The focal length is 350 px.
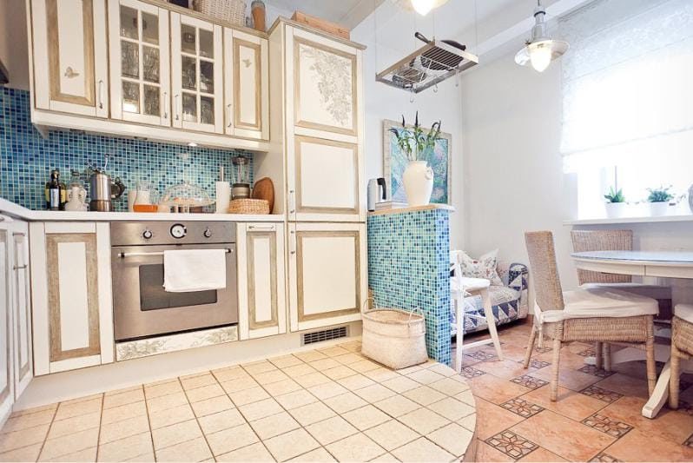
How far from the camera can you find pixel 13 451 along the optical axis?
4.42ft

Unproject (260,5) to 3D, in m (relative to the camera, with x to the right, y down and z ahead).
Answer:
(-0.66, -1.73, 2.70)

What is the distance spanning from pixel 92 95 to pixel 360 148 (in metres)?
1.72

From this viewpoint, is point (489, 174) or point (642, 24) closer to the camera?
point (642, 24)

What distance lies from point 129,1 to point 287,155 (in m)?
1.27

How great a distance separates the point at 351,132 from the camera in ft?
8.80

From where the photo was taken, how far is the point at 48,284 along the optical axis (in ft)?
5.66

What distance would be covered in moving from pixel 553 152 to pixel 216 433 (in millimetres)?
3603

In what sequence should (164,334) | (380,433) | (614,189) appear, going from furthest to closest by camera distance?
(614,189) > (164,334) > (380,433)

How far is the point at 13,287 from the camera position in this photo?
144 cm

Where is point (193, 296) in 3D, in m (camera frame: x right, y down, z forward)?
(-0.92, 0.39, 2.11)

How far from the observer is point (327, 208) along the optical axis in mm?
2551

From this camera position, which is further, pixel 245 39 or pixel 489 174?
pixel 489 174

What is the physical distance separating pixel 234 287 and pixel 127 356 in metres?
0.66

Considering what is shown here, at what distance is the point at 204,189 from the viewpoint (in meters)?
2.68

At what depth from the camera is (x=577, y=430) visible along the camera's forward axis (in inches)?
63.3

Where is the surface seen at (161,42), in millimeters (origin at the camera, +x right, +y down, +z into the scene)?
(-1158, -1183, 2205)

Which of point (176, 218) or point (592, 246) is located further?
point (592, 246)

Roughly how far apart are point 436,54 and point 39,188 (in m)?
2.58

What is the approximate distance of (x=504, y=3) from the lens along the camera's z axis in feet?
10.00

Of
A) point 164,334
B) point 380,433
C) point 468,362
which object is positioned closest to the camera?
point 380,433

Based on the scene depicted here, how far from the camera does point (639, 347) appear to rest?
188cm

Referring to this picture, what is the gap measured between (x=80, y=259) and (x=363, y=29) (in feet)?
9.71
